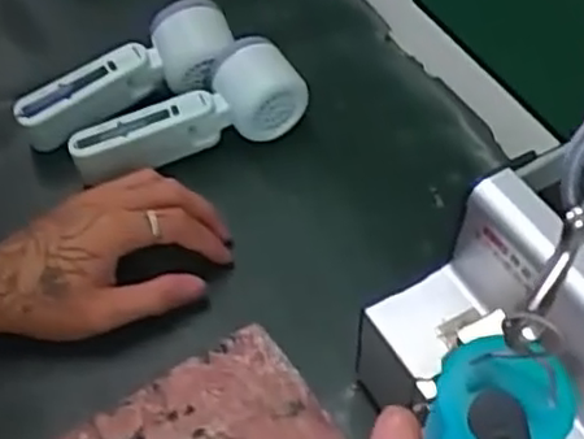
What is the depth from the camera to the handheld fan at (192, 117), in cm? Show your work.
Edges: (86, 184), (293, 66)
Actual size across the line of sight ~ 16.7 cm
Size in pixels = sqrt((293 - 86)**2 + (184 - 66)**2) = 238 px
Focal length ~ 830 px
Distance = focal length * actual size / size in pixels = 830 * 16.7 / 238 = 58.2 cm
